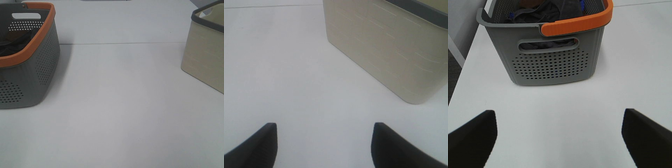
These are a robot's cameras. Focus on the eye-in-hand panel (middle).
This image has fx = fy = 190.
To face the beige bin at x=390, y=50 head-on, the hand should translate 0.127 metres right and 0.005 metres up.
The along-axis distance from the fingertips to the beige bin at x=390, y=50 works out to 0.255 metres.
